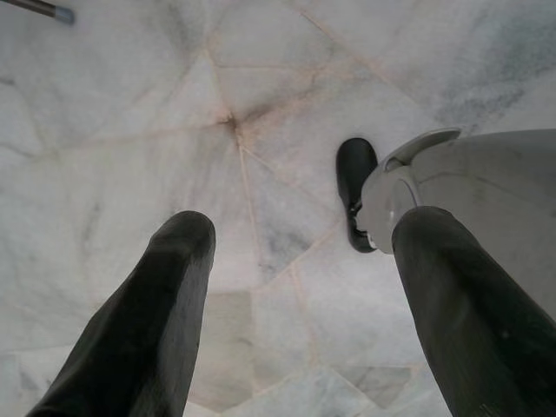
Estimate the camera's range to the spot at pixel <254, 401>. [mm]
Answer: 676 millimetres
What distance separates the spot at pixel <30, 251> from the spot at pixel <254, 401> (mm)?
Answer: 529 millimetres
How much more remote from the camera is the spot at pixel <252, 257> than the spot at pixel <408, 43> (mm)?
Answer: 86 millimetres
